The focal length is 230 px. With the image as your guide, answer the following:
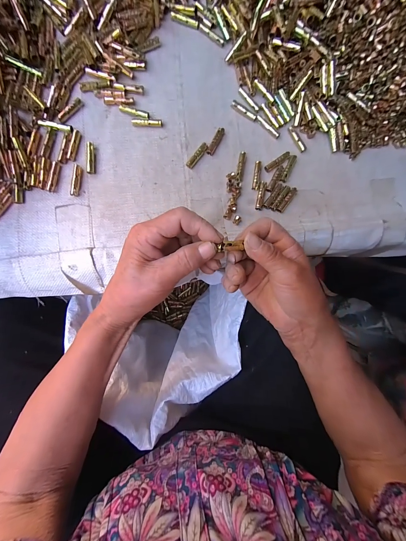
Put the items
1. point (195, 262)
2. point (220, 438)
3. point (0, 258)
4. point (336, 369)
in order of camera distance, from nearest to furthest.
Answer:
1. point (195, 262)
2. point (336, 369)
3. point (0, 258)
4. point (220, 438)

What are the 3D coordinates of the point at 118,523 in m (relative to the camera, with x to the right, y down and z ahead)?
(-0.072, 0.216, 0.201)

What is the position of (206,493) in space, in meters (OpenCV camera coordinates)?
(0.003, 0.206, 0.217)

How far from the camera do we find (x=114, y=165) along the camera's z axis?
0.304 metres

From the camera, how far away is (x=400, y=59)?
0.961ft

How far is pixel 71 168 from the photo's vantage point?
0.968 ft

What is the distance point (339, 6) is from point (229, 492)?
56.9 cm

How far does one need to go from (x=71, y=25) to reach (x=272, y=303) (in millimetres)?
438

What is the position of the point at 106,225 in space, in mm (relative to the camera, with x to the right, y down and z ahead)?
(-126, -58, 297)

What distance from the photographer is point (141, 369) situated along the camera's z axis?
0.400 m

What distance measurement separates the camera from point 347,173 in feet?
1.078

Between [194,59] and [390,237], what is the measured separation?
1.250 ft

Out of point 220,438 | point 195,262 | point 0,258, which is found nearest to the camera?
point 195,262

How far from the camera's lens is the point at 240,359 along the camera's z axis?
0.346m

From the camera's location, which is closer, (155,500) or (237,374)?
(155,500)

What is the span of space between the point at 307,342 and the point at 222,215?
18.5cm

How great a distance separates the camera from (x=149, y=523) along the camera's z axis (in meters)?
0.196

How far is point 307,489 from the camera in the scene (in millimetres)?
224

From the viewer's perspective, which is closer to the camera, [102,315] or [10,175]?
[102,315]

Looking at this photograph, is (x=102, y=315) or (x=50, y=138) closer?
(x=102, y=315)

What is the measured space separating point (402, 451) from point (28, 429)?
39.2 cm

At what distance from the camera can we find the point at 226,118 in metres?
0.318

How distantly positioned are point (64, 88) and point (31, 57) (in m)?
0.051
